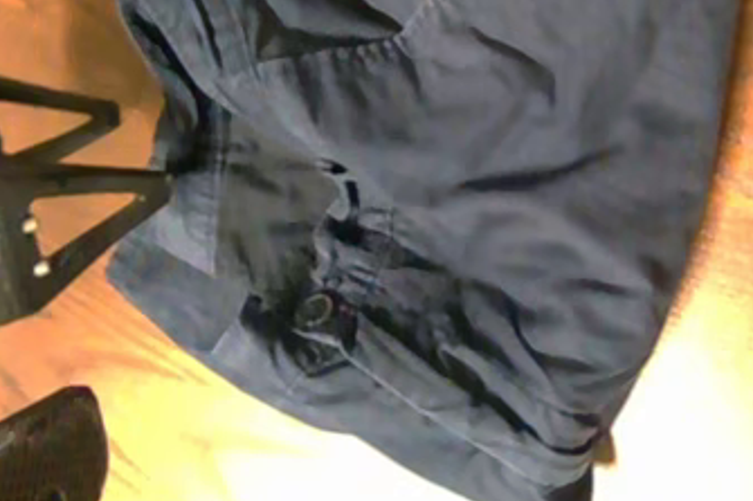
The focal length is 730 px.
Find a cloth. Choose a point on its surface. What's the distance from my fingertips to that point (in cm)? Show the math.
Where the fingertips would meet: at (457, 444), depth ~ 9.5 cm
Cloth: at (437, 34), depth ~ 27.9 cm
Forward = object depth - fingertip depth = 27.9 - 9.5 = 18.4 cm
Right of the fingertips ~ -0.8 cm
Down from the fingertips ~ -8.9 cm
Straight-line distance = sqrt(forward**2 + right**2 + down**2) = sqrt(18.4**2 + (-0.8)**2 + (-8.9)**2) = 20.5 cm
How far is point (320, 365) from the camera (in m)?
0.310
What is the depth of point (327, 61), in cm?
28.2
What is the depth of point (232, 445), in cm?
41.1
